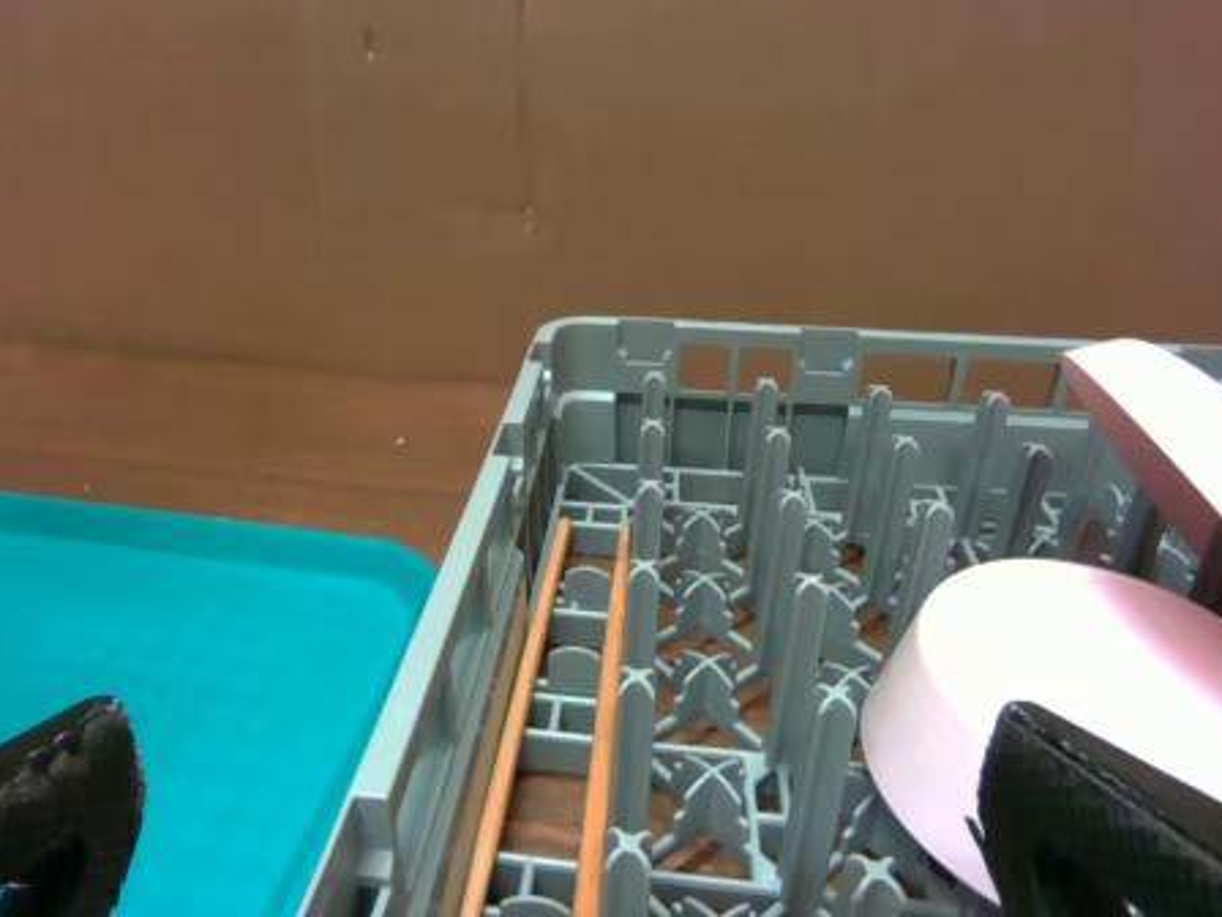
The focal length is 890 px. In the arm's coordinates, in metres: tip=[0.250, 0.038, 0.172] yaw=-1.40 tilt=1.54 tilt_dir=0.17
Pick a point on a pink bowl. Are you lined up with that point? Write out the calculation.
Pink bowl: at (1059, 634)
Going straight down, the gripper lands: below the picture
Error right in the picture ≈ 0.144 m
Error up in the picture ≈ 0.130 m
Picture right, in the arm's axes = (cos(yaw), sin(yaw)) = (cos(-1.40), sin(-1.40)) = (0.170, -0.985)
Picture up, in the arm's axes = (-sin(yaw), cos(yaw)) = (0.985, 0.170)
Move = error right × picture right + error up × picture up = 0.144 × (0.170, -0.985) + 0.130 × (0.985, 0.170) = (0.153, -0.120) m
Target = tip + move = (0.250, 0.038) + (0.153, -0.120) = (0.403, -0.082) m
Length of the move = √(0.153² + (-0.120)²) = 0.194 m
Lined up (within 0.02 m)? 0.194 ≥ 0.02, so no
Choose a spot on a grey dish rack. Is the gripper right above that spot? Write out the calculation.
Grey dish rack: at (822, 465)
Going straight down, the gripper lands: below the picture
Error right in the picture ≈ 0.145 m
Error up in the picture ≈ 0.356 m
Picture right, in the arm's axes = (cos(yaw), sin(yaw)) = (cos(-1.40), sin(-1.40)) = (0.170, -0.985)
Picture up, in the arm's axes = (-sin(yaw), cos(yaw)) = (0.985, 0.170)
Move = error right × picture right + error up × picture up = 0.145 × (0.170, -0.985) + 0.356 × (0.985, 0.170) = (0.375, -0.082) m
Target = tip + move = (0.250, 0.038) + (0.375, -0.082) = (0.625, -0.044) m
Length of the move = √(0.375² + (-0.082)²) = 0.384 m
Lined up (within 0.02 m)? 0.384 ≥ 0.02, so no
